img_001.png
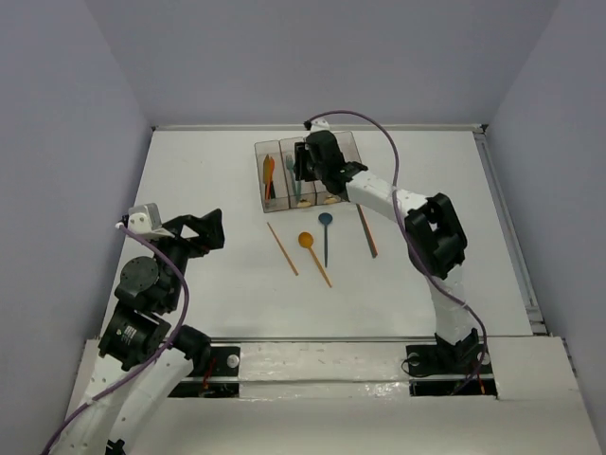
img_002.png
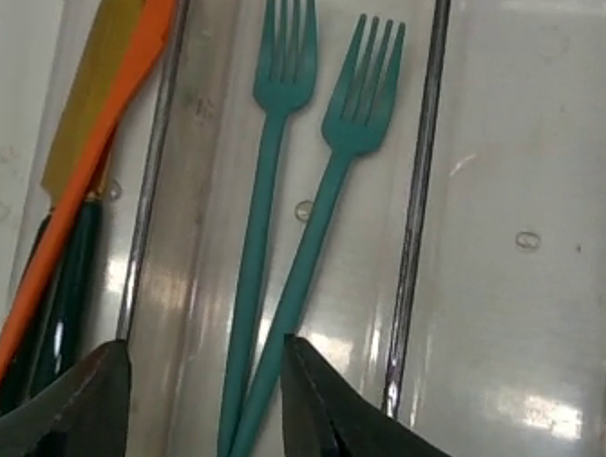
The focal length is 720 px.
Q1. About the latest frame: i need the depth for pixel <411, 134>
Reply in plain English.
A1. The range from the camera to pixel <411, 134> is 267 millimetres.

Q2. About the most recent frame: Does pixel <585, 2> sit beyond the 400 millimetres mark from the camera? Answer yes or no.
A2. no

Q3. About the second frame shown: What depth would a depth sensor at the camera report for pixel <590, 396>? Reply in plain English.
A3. The range from the camera to pixel <590, 396> is 243 millimetres.

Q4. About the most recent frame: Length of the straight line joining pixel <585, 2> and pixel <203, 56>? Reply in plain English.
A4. The straight-line distance between pixel <585, 2> and pixel <203, 56> is 138 millimetres.

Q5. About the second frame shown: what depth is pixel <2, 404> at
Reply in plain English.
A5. The camera sees pixel <2, 404> at a depth of 245 millimetres.

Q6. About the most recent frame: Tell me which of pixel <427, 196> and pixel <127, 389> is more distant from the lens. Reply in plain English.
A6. Looking at pixel <427, 196> and pixel <127, 389>, the one further back is pixel <427, 196>.

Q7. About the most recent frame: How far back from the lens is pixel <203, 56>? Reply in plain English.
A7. Pixel <203, 56> has a depth from the camera of 268 millimetres.

